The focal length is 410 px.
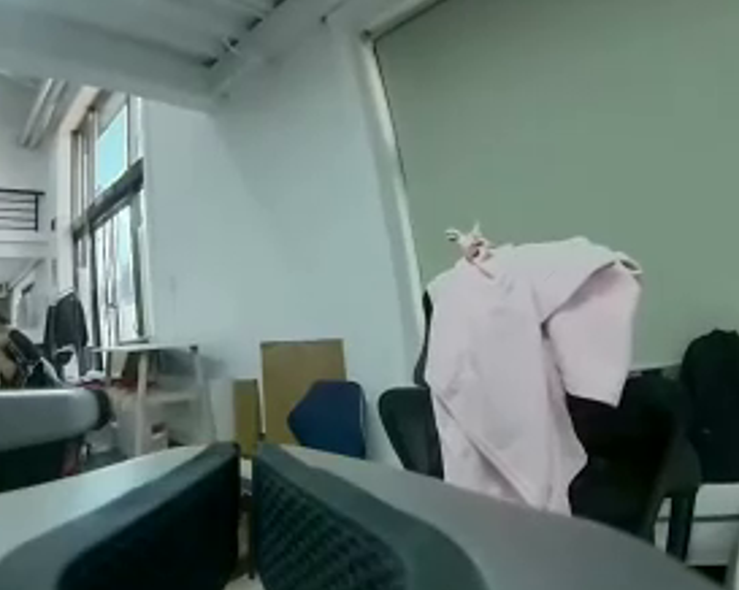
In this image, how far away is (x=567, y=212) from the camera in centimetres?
168.7

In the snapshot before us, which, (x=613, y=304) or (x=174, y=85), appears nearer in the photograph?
(x=613, y=304)

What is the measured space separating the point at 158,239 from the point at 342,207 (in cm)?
196.4

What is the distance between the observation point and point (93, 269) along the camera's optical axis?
13.918 ft

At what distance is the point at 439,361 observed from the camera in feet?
1.967

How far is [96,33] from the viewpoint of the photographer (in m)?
1.725

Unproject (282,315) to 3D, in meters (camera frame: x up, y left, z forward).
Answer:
(-0.123, 0.487, 2.325)

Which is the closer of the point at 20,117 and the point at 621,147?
the point at 621,147

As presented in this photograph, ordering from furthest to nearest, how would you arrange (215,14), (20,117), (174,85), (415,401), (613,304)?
(20,117)
(174,85)
(215,14)
(415,401)
(613,304)

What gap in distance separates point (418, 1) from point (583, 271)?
1900mm

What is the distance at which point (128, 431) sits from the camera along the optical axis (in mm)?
2226

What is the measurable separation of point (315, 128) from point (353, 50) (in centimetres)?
46.8

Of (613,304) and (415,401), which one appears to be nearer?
(613,304)

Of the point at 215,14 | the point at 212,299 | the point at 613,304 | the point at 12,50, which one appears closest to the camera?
the point at 613,304

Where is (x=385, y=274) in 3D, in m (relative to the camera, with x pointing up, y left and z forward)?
(0.092, -0.076, 1.921)

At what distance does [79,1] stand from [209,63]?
103.4 centimetres

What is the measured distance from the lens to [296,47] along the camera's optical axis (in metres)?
2.099

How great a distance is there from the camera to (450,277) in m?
0.660

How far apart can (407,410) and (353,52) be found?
1878 mm

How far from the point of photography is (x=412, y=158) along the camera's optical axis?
2.022 m

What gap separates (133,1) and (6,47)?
2.488ft

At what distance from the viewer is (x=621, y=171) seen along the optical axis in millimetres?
1552

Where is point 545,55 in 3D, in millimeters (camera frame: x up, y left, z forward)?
(986, -812, 1619)
